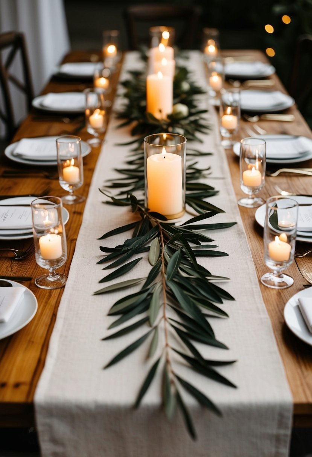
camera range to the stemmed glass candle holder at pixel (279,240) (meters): 1.50
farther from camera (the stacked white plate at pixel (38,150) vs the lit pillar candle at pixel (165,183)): stacked white plate
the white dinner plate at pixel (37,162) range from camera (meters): 2.13
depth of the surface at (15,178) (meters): 2.06
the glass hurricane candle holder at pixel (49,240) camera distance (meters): 1.52
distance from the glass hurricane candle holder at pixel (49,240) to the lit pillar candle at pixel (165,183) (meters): 0.34
